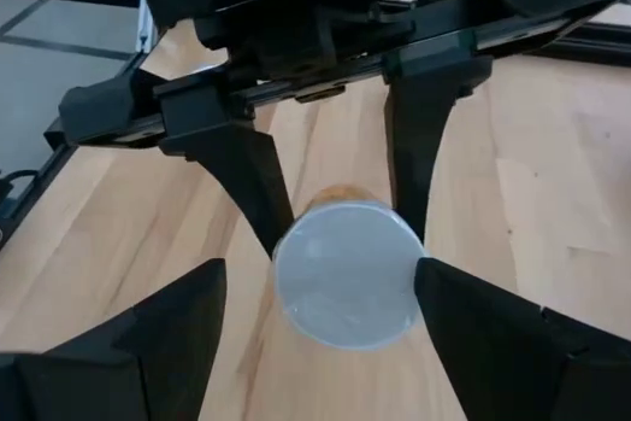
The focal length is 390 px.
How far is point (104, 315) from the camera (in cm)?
28.8
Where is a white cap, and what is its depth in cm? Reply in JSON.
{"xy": [351, 251], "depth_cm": 11.3}
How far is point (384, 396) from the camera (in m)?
0.258
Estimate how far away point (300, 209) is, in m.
0.352
